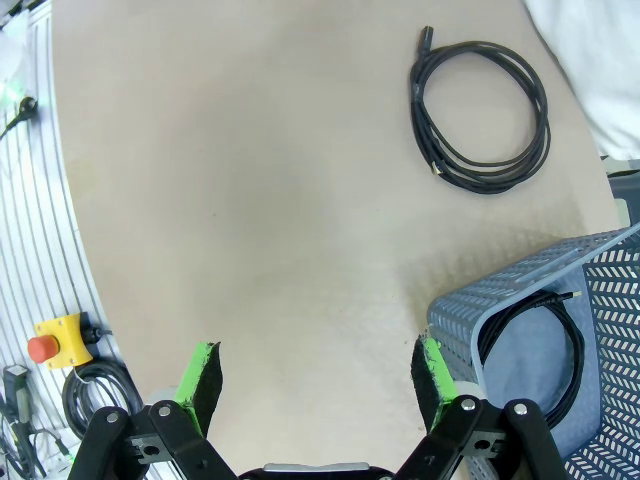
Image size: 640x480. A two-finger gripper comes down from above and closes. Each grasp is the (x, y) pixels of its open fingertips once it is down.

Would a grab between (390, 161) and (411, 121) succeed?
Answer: No

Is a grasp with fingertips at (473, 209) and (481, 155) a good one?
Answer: Yes

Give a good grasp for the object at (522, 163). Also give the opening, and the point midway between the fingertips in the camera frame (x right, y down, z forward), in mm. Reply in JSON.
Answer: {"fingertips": [[511, 129], [564, 142]], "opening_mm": 76, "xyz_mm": [243, -124, 336]}

